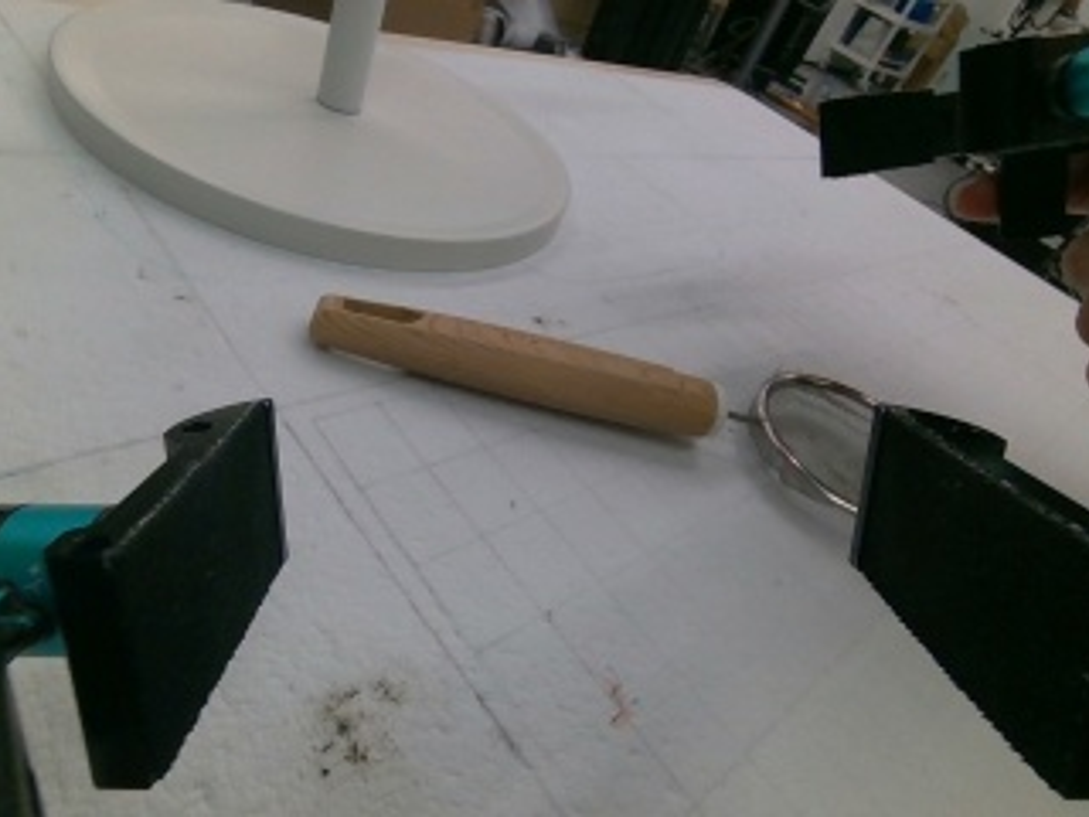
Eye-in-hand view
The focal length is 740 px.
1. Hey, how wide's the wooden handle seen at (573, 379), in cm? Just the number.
1.8
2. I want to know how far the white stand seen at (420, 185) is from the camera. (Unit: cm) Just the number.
28.1
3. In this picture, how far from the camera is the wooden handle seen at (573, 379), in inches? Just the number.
8.4
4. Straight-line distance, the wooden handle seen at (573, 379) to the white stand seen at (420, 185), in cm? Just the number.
11.5
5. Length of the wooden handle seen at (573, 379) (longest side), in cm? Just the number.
12.2
